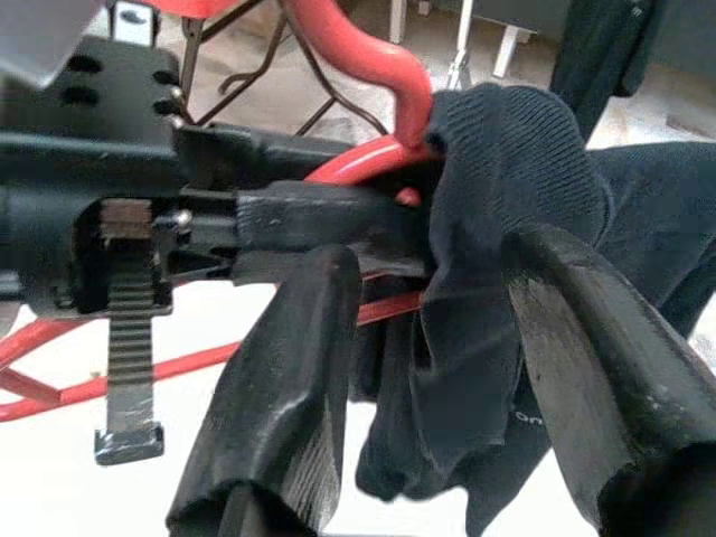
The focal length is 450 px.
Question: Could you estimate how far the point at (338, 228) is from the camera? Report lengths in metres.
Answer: 0.104 metres

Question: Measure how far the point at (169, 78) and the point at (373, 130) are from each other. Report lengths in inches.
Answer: 35.4 inches

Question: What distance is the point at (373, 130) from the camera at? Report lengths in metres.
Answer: 0.960 metres

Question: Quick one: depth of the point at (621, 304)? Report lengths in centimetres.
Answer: 6.5 centimetres

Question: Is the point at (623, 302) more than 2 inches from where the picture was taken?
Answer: Yes

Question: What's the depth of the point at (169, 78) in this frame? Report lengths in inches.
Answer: 3.9 inches

